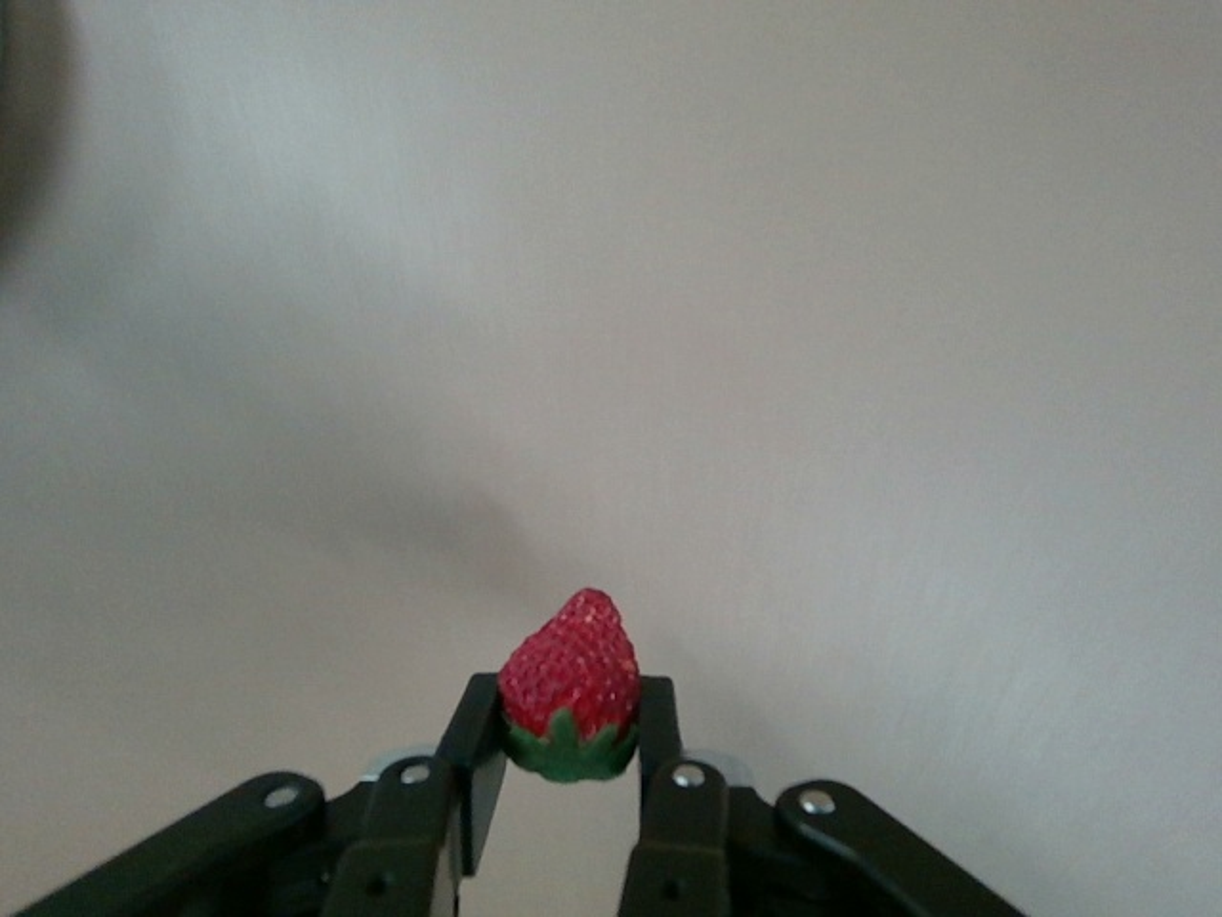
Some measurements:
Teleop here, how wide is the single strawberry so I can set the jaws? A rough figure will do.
3 cm
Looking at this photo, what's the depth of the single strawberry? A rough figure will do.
14 cm
